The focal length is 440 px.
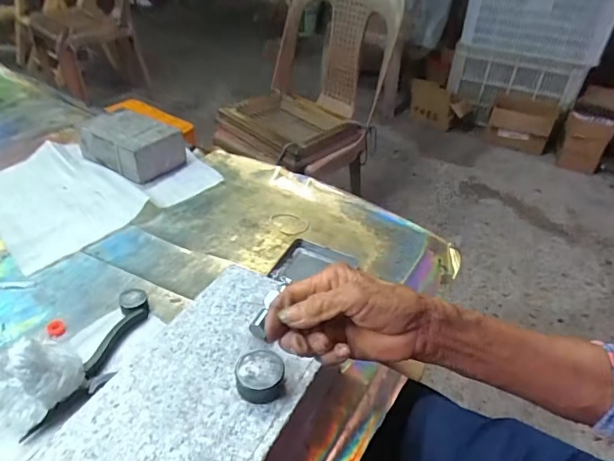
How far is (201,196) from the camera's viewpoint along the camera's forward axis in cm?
73.0

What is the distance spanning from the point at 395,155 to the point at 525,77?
70.0cm

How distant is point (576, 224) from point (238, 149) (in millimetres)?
1260

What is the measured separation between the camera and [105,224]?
2.156 feet

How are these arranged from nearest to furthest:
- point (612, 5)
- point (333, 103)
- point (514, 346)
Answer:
point (514, 346), point (333, 103), point (612, 5)

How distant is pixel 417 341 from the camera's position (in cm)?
31.6

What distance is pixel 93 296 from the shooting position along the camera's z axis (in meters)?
0.545

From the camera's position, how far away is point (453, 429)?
48.2 cm

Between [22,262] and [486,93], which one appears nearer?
[22,262]

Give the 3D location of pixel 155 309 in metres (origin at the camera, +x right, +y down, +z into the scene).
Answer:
(-0.179, 0.094, 0.524)

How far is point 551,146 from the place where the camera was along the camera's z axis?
1.985 metres

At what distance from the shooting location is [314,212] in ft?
2.270

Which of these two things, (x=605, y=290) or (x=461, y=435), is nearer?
(x=461, y=435)

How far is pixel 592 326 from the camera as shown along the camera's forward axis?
4.141ft

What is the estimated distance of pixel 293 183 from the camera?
74.8 centimetres

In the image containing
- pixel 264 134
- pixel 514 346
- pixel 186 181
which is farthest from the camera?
pixel 264 134

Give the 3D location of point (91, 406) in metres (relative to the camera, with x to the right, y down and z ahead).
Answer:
(-0.165, 0.135, 0.339)

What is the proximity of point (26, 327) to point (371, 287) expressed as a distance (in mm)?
415

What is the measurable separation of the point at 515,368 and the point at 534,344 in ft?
0.075

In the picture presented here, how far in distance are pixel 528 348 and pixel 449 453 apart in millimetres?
193

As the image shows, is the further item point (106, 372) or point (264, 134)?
point (264, 134)

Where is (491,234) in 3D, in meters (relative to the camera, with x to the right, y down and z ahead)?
(0.652, 0.015, 1.561)

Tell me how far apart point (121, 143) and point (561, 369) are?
0.711 metres
